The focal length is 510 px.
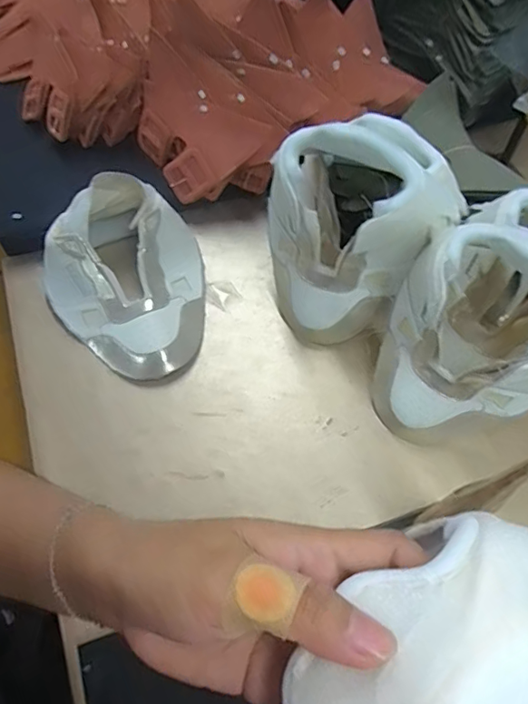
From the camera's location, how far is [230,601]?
0.547 feet

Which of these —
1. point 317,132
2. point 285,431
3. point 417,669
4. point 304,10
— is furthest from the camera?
point 304,10

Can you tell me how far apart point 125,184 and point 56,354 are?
18.5 cm

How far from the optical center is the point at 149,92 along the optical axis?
567mm

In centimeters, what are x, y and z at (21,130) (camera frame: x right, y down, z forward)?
(-31.2, -28.5, 65.4)

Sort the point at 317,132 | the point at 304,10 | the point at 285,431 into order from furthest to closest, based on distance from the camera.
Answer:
the point at 304,10 > the point at 285,431 > the point at 317,132

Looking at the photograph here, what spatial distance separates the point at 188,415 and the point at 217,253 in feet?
0.65

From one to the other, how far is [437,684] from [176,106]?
575mm

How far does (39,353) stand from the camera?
1.699 feet

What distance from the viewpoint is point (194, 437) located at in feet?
1.58

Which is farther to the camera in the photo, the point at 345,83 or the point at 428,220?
the point at 345,83

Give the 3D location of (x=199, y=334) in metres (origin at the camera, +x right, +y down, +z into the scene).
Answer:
(-0.067, -0.018, 0.526)

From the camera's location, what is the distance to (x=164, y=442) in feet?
1.58

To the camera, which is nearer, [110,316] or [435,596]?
[435,596]

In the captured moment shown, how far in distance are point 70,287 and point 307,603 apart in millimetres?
435

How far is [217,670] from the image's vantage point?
0.668 ft

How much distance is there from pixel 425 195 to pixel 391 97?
0.25 m

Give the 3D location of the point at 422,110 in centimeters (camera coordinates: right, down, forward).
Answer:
(17.5, -26.8, 56.4)

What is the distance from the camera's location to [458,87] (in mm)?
562

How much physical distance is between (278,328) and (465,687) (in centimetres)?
40.3

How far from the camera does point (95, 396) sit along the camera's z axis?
499 mm

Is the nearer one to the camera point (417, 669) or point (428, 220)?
point (417, 669)

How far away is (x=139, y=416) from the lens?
0.49 m
